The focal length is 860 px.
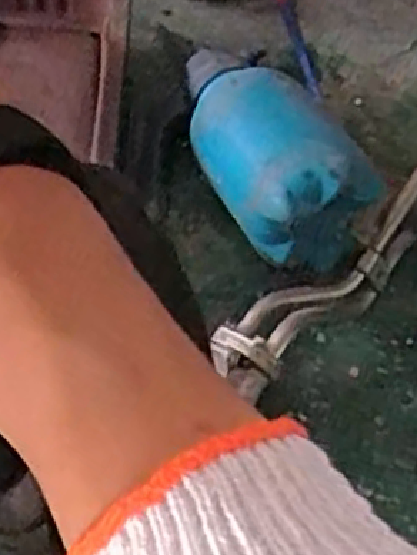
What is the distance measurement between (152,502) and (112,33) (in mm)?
852

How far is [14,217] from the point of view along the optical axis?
8.59 inches

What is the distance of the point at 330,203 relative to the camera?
0.770 metres

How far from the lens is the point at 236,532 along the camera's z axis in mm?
152

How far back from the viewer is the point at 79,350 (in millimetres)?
182

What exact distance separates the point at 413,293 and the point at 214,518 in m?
0.766

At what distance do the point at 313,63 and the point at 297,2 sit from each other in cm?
11.5

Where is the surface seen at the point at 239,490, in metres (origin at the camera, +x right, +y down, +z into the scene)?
(0.005, 0.038, 0.159)

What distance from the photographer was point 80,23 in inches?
37.22

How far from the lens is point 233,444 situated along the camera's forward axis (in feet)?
0.546

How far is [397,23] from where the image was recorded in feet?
3.493

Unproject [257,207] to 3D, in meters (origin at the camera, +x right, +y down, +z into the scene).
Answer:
(0.043, -0.062, 0.762)

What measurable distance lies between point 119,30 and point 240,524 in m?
0.846

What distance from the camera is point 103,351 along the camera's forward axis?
18.2 cm

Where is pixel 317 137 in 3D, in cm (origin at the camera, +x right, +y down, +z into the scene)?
(9.6, -12.4, 76.0)

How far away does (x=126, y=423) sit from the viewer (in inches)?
6.72
